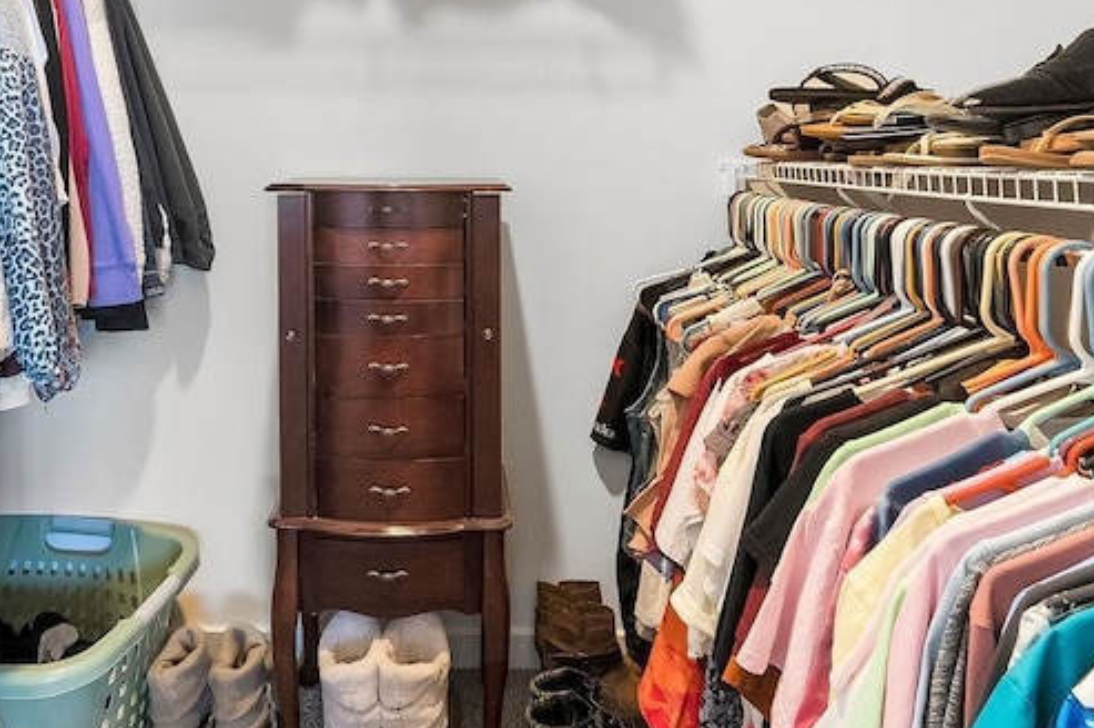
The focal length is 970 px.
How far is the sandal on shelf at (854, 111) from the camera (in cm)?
149.8
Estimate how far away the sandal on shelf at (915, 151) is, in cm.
117.6
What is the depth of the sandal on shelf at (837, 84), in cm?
175.7
